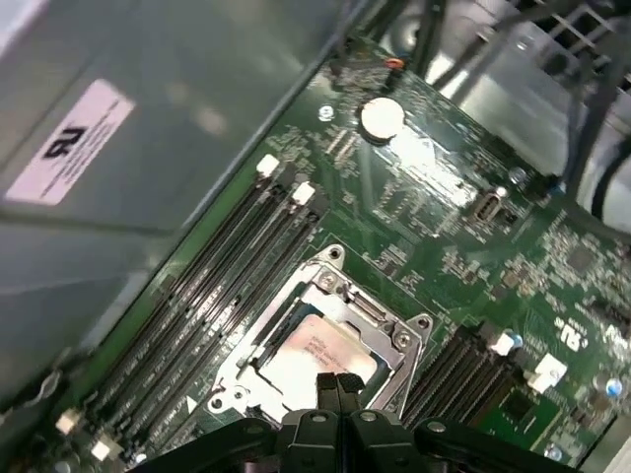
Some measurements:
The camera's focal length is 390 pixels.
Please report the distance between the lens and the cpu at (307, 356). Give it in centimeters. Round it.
Approximately 19 cm.
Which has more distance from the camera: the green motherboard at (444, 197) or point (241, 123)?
The green motherboard at (444, 197).
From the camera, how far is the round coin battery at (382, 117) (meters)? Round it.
Approximately 0.19 m.
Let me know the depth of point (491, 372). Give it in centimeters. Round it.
Approximately 19 cm.
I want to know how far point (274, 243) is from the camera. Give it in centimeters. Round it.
Approximately 19 cm.
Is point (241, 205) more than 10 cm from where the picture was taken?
Yes.
